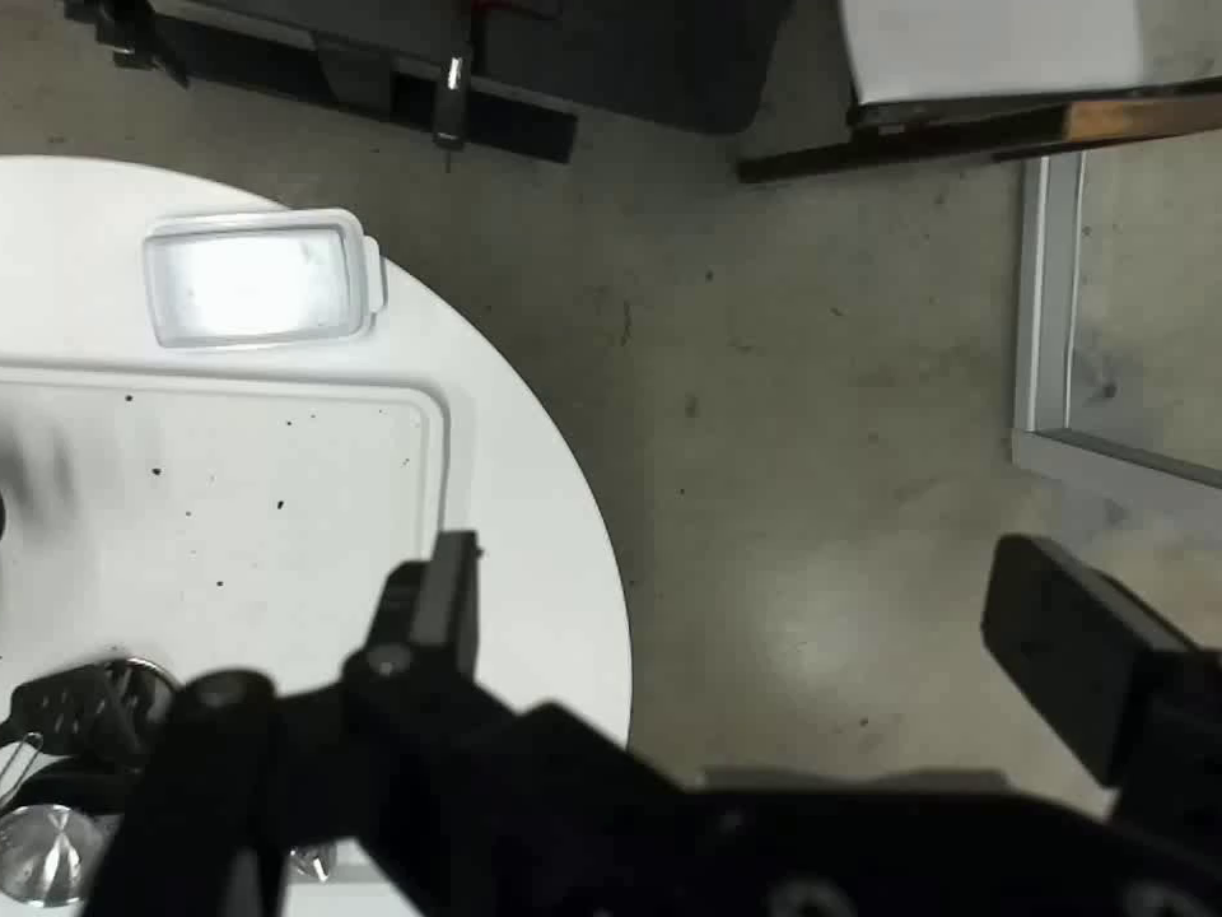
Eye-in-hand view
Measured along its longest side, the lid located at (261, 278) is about 16.8 centimetres.
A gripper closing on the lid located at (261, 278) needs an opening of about 9.6 centimetres.
